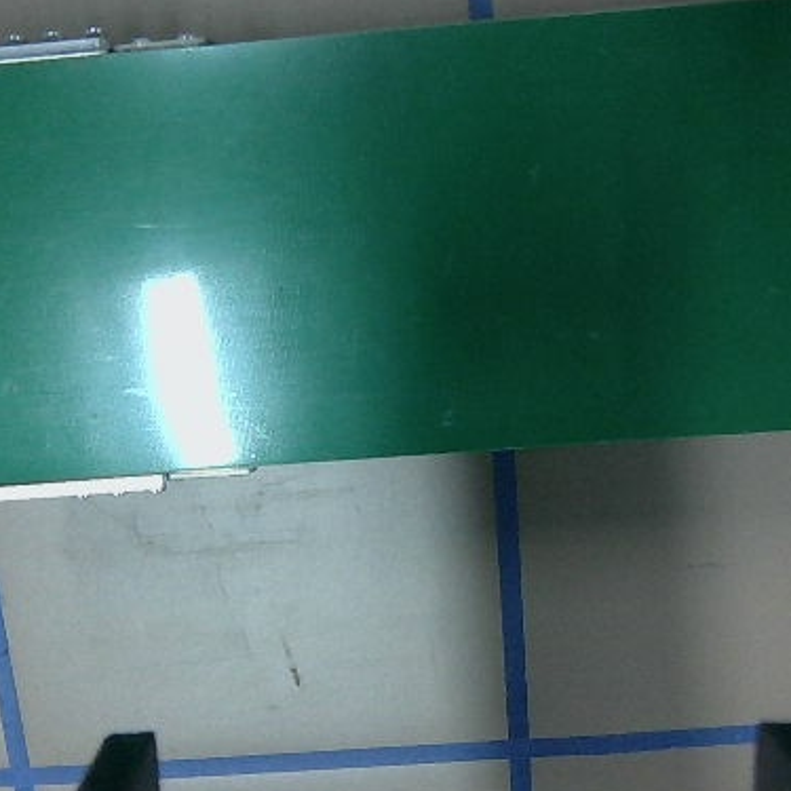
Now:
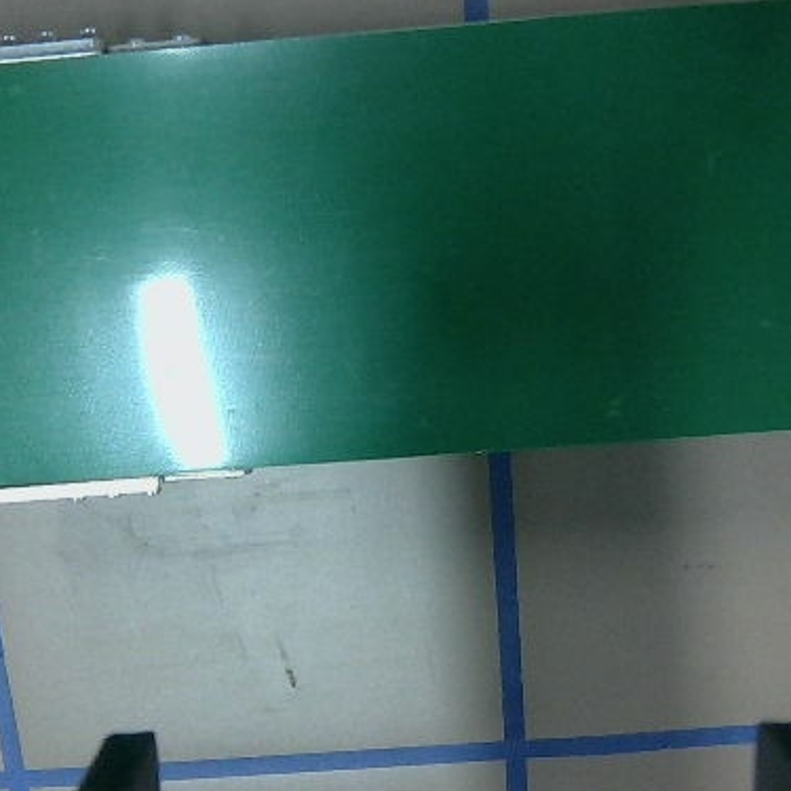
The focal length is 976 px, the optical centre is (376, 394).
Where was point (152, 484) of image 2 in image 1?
[157, 482]
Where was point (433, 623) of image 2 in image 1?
[437, 621]
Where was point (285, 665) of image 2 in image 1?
[289, 663]
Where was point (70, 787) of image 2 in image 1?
[72, 786]
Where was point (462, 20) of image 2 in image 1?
[467, 18]
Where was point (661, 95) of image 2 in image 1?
[665, 94]
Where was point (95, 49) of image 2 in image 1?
[101, 49]
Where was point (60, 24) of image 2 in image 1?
[65, 23]
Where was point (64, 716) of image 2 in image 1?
[69, 714]
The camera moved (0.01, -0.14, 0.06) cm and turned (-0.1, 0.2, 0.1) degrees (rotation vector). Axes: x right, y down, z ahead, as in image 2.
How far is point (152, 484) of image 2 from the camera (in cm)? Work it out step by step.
Match in image 1: (157, 482)
Lens distortion: small
With the camera's turn undone = (157, 482) rotated by (0.1, -0.2, -0.1) degrees = (154, 481)
Disparity in y = 481 - 484 = -3 px, too small to triangulate
Estimated depth ≈ 36.6 cm
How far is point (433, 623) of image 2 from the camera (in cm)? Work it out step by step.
Match in image 1: (437, 621)
Lens distortion: small
With the camera's turn undone = (437, 621) rotated by (0.1, -0.2, -0.1) degrees = (434, 619)
Disparity in y = 619 - 623 = -4 px, too small to triangulate
Estimated depth ≈ 45.0 cm
